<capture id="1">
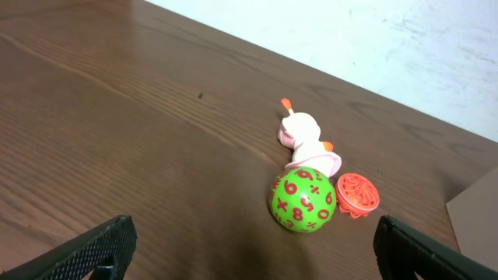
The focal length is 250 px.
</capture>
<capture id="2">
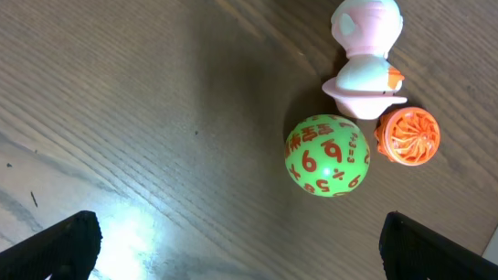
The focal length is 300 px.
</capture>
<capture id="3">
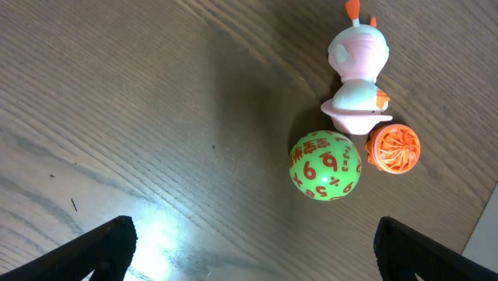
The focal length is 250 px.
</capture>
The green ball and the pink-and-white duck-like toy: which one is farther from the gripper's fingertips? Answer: pink-and-white duck-like toy
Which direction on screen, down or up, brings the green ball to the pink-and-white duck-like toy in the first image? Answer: up
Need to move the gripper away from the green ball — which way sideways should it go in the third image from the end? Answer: left
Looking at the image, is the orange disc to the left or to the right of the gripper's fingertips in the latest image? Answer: right
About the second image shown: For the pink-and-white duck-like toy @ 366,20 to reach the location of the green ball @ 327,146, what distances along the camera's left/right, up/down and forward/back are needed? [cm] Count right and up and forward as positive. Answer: -4, -10, -2
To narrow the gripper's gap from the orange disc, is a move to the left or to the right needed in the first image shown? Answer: right
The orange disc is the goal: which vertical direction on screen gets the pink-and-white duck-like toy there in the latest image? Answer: down
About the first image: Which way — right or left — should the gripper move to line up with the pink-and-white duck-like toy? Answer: right
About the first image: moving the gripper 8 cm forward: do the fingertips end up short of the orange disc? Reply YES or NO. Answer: YES
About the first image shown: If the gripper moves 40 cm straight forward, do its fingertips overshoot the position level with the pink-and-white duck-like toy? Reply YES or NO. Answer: YES
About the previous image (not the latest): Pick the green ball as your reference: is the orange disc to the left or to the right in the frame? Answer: right
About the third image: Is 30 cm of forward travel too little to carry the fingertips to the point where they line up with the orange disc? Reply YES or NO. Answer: NO
